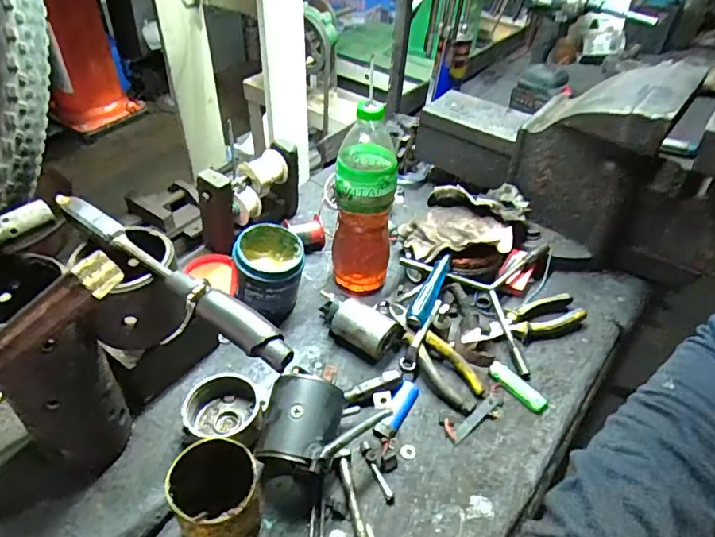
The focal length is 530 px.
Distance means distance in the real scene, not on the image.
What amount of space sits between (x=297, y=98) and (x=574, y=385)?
0.701m

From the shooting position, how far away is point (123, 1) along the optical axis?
0.764m

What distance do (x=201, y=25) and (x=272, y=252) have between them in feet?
1.765

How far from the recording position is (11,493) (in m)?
0.532

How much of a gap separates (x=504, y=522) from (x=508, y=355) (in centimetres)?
21.3

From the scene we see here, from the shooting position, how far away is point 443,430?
61.3 centimetres

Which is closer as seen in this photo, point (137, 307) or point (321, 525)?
point (137, 307)

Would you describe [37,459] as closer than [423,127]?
Yes

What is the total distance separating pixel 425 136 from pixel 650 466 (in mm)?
660

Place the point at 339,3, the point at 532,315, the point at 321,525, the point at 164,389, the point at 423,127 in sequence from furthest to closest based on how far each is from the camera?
1. the point at 339,3
2. the point at 423,127
3. the point at 532,315
4. the point at 164,389
5. the point at 321,525

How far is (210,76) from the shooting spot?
1061mm

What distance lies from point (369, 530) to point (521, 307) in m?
0.365

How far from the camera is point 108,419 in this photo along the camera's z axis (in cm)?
52.4

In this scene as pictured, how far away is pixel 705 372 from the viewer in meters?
0.330

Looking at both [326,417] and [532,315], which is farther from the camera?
[532,315]

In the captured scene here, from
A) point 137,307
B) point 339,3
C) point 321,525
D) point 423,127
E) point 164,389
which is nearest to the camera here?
point 137,307

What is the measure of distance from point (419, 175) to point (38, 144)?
0.620m

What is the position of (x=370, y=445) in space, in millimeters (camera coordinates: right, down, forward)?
(15, 197, 587)

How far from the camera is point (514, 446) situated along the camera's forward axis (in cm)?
60.0

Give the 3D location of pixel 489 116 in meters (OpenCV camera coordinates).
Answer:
(0.205, -0.236, 0.814)

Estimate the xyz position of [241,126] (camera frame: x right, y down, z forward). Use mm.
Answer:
(-319, -392, 1452)

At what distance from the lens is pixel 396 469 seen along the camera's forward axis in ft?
1.885

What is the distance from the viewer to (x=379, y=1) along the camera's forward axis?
1.297 m
